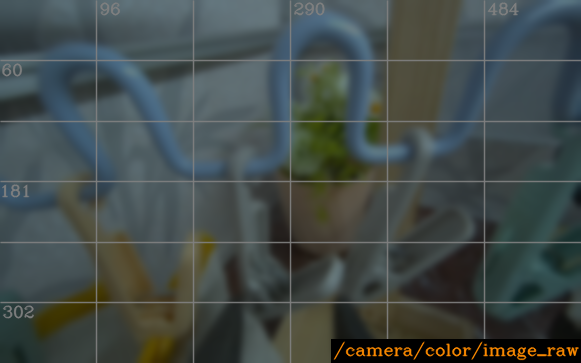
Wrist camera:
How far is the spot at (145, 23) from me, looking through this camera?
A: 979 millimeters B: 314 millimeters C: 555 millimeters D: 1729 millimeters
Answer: B
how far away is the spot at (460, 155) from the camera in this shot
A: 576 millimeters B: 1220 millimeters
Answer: A
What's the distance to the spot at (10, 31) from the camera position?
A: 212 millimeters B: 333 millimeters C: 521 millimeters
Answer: A
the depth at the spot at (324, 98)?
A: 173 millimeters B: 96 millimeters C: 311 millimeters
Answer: C
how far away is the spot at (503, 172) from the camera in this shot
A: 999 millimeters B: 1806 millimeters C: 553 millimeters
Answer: C
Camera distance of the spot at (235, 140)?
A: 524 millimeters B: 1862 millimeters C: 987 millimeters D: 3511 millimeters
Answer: A
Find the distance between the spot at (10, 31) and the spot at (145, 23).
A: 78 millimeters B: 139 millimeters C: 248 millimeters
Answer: B
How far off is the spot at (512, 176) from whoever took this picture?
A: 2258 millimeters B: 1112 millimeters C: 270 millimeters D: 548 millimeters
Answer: D
